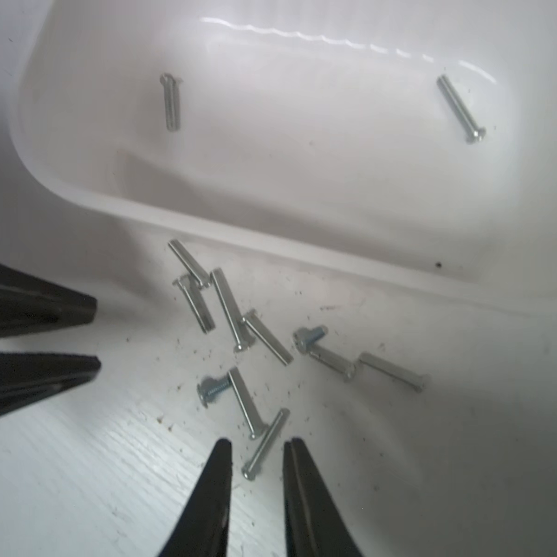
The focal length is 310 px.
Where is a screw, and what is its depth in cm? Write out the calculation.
Pixel: (210, 385)
Endpoints: (199, 398), (225, 374)
Apparent span = √((225 - 199)² + (398 - 374)²) = 35 px
True span ≈ 1.8 cm
Depth = focal length × true span / apparent span = 310 × 1.8 / 35 = 15.9 cm
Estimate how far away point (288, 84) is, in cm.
19.6
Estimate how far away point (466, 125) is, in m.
0.186
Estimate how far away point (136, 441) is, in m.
0.161
